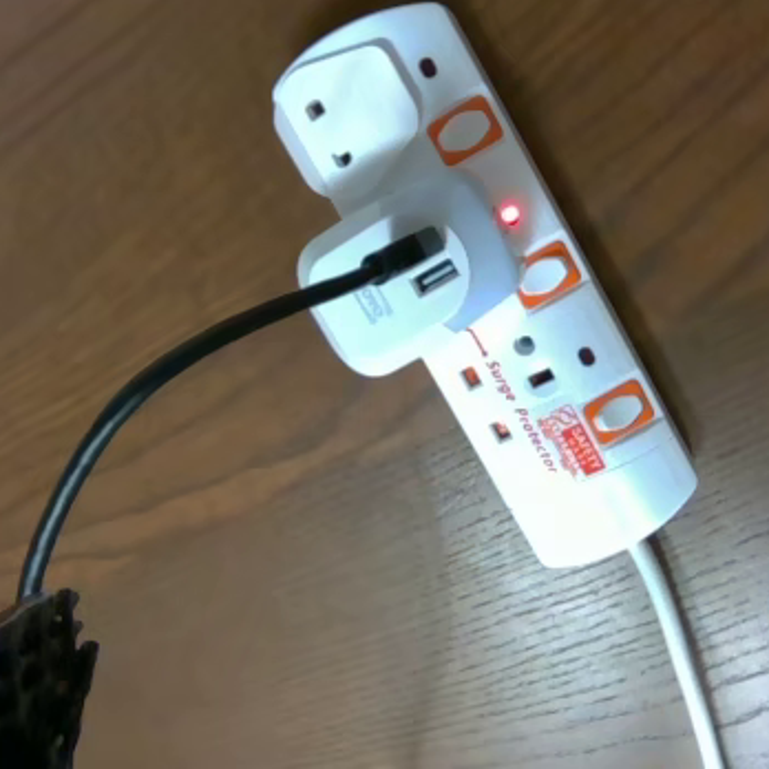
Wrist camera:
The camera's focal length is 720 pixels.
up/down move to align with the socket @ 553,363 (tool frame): 29 millimeters down.
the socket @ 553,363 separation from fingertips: 163 millimeters.
